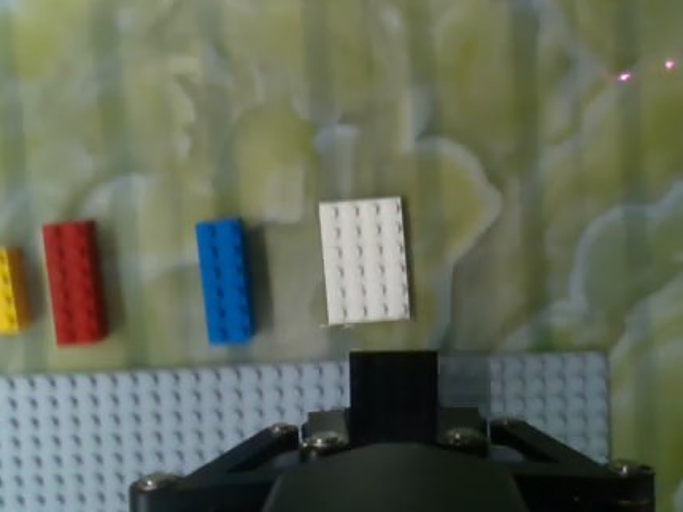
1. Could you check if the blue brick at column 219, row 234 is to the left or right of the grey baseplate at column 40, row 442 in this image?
Right.
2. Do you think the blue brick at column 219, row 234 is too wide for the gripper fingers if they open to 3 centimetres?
No.
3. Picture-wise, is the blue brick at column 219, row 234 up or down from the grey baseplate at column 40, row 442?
Up.
